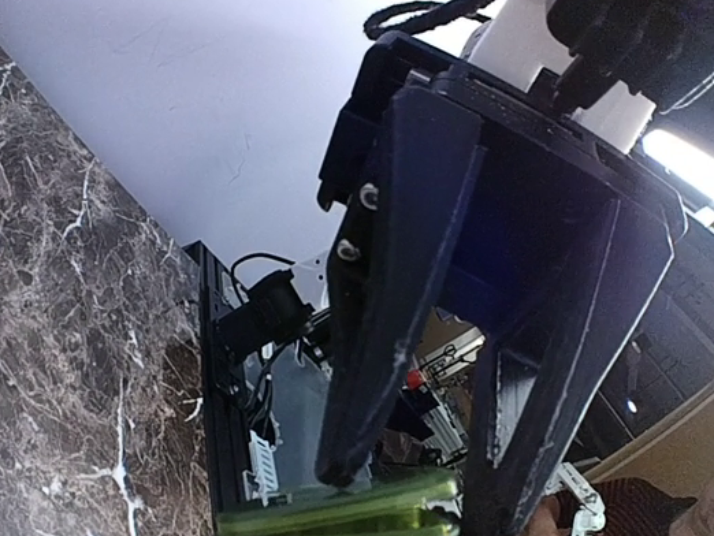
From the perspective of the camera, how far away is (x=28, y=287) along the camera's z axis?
1.037 feet

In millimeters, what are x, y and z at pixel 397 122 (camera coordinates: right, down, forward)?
(9, -30, 95)

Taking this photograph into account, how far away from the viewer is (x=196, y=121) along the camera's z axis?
0.643 m

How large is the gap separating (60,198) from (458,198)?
1.564 ft

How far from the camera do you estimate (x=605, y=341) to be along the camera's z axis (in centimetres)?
8.8

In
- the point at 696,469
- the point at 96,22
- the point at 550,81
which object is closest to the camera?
the point at 550,81

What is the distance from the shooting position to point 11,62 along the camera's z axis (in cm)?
43.9

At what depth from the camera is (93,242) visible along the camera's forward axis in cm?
44.9

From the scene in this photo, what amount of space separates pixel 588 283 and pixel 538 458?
40 mm

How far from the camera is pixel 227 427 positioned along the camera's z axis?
501 millimetres

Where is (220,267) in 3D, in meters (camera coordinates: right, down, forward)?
(-0.233, -0.002, 0.783)

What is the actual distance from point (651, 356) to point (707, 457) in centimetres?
263.5

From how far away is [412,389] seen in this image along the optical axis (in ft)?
12.581

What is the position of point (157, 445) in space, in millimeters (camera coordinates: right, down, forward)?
(-175, 156, 369)

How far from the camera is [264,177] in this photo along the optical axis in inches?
28.77

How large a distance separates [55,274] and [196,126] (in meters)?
0.360

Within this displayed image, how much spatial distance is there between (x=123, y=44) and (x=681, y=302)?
431.6 cm

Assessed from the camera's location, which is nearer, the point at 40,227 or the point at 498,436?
the point at 498,436

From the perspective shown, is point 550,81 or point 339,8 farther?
point 339,8

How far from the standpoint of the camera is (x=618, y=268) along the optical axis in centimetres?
9.4

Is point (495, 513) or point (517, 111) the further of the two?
point (517, 111)

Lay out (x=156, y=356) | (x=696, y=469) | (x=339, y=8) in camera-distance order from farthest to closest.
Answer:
(x=696, y=469), (x=339, y=8), (x=156, y=356)

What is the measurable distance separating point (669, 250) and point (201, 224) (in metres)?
0.728
